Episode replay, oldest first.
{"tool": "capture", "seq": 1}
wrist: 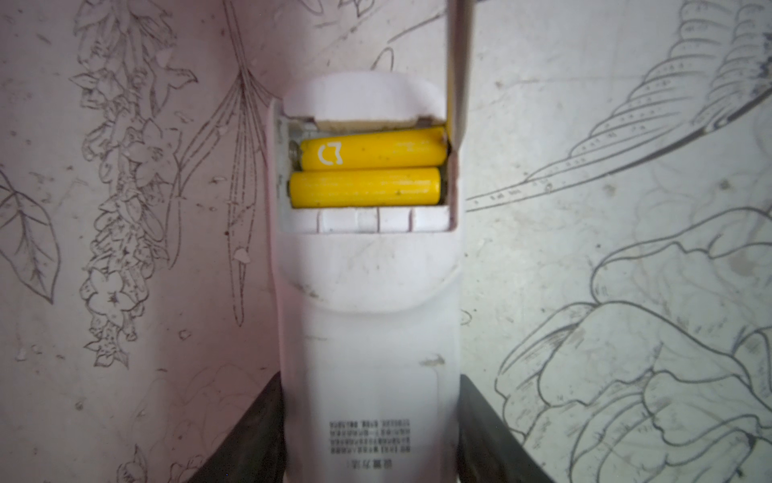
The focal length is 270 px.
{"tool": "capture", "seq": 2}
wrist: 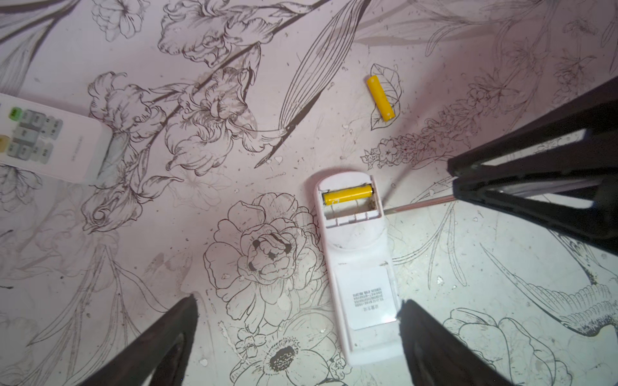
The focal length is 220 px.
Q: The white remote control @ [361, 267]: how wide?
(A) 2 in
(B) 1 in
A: A
